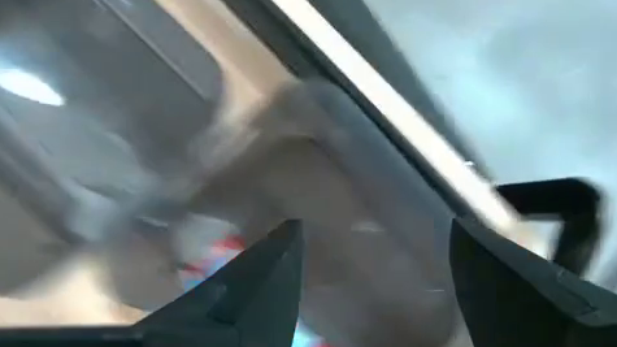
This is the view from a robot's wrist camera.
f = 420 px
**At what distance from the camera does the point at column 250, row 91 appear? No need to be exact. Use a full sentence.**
Along the camera's viewing axis, the point at column 250, row 91 is 28 cm out.

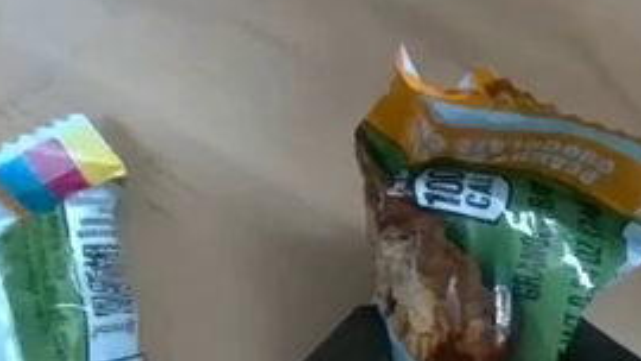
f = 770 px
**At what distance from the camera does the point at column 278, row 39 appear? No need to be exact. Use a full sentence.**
Along the camera's viewing axis, the point at column 278, row 39 is 11 cm out.

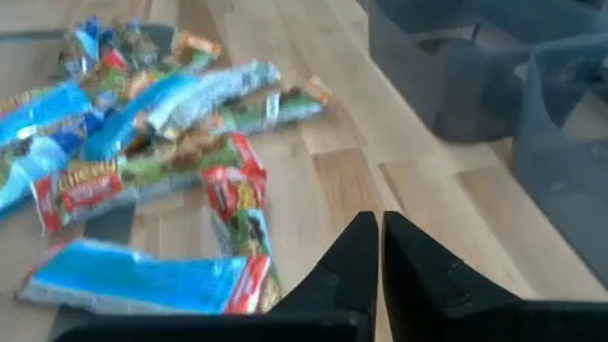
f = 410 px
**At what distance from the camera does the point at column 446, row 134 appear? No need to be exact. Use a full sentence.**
Along the camera's viewing axis, the point at column 446, row 134 is 30 cm out.

